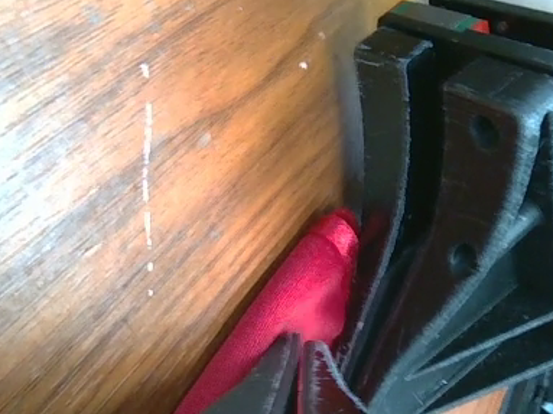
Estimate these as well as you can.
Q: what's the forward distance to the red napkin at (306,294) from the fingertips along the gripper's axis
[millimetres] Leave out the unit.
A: 10
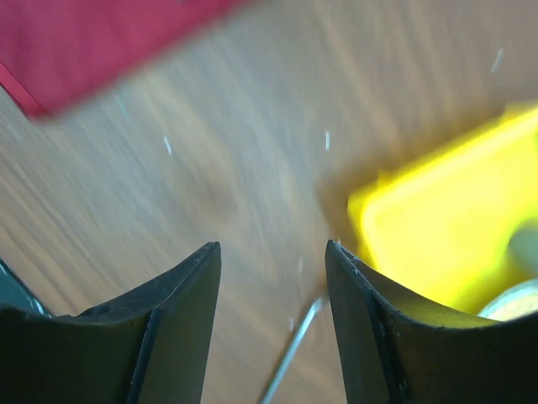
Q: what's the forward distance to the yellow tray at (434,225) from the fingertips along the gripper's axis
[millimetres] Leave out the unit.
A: 127
